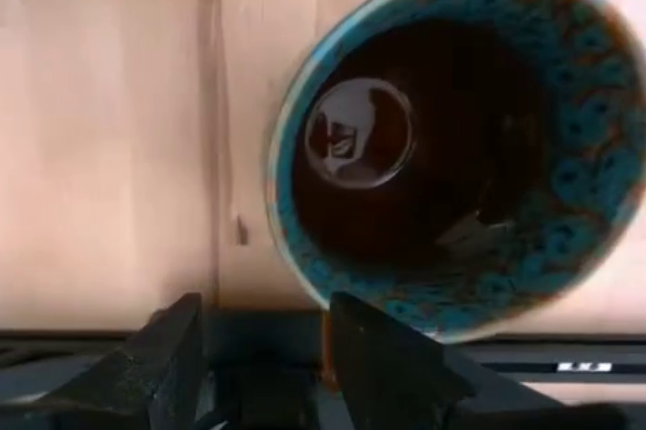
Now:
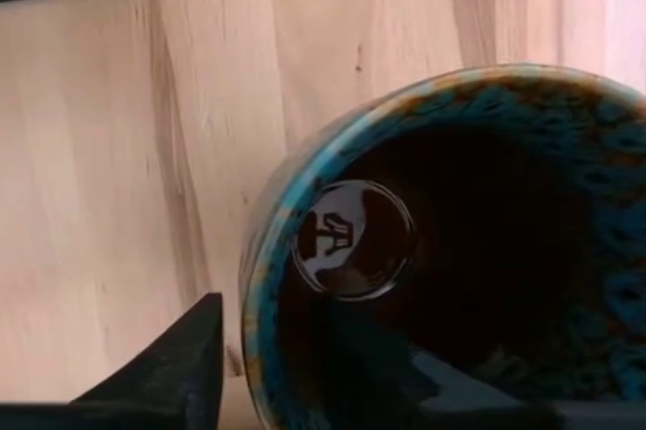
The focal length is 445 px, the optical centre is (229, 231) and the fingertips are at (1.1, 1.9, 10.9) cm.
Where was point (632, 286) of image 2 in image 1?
[572, 171]
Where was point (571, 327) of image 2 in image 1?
[523, 206]
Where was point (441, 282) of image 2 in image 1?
[431, 179]
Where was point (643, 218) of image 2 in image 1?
[592, 112]
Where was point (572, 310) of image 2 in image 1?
[528, 192]
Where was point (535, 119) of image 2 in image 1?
[525, 17]
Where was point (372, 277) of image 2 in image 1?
[375, 169]
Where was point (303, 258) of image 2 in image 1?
[315, 146]
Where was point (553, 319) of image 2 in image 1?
[513, 203]
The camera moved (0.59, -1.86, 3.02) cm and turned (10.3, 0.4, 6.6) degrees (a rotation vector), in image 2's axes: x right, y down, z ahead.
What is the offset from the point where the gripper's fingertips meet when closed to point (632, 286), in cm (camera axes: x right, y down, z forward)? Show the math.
Same point in image 1: (572, 171)
Lens distortion: small
With the camera's turn undone = (572, 171) rotated by (-10.3, -0.4, -6.6) degrees = (557, 213)
Parallax in x = 557 − 632 = -75 px
Pixels from centre = 557 − 229 = 328 px
Depth = (focal length × move right − pixels from centre × move ahead) / parallax = (445 × 0.59 − 328 × 3.02) / (-75) = (262.55 − 990.56) / (-75) = -728.01 / (-75) = 9.7 cm
Right of the camera = (x − centre x) × depth / focal length = (632 − 229) × 9.7 / 445 = 8.8 cm
Down from the camera = (y − centre y) × depth / focal length = (286 − 231) × 9.7 / 445 = 1.2 cm
From the fingertips = (right, down, depth) − fingertips = (8.8, 1.2, 9.7) − (1.1, 1.9, 10.9) = (7.7, -0.7, -1.2) cm
Would closing now pinch that exact spot? no
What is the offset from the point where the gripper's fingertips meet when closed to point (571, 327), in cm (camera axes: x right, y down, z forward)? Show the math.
Same point in image 1: (523, 206)
Lens distortion: small
With the camera's turn undone = (523, 206) rotated by (-10.3, -0.4, -6.6) degrees = (518, 253)
Parallax in y = 253 − 327 = -74 px
Pixels from centre = 253 − 231 = 22 px
Depth = (focal length × move down − pixels from centre × move ahead) / parallax = (445 × (-1.86) − 22 × 3.02) / (-74) = (-827.7 − 66.44) / (-74) = -894.14 / (-74) = 12.1 cm
Right of the camera = (x − centre x) × depth / focal length = (571 − 229) × 12.1 / 445 = 9.3 cm
Down from the camera = (y − centre y) × depth / focal length = (327 − 231) × 12.1 / 445 = 2.6 cm
From the fingertips = (right, down, depth) − fingertips = (9.3, 2.6, 12.1) − (1.1, 1.9, 10.9) = (8.2, 0.7, 1.2) cm
Would closing now pinch that exact spot? no
